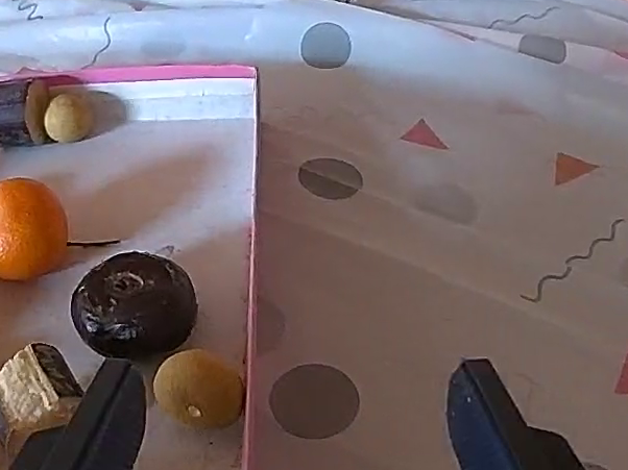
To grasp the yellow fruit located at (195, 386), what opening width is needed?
2.8 centimetres.
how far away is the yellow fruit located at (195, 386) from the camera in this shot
18.7 centimetres.
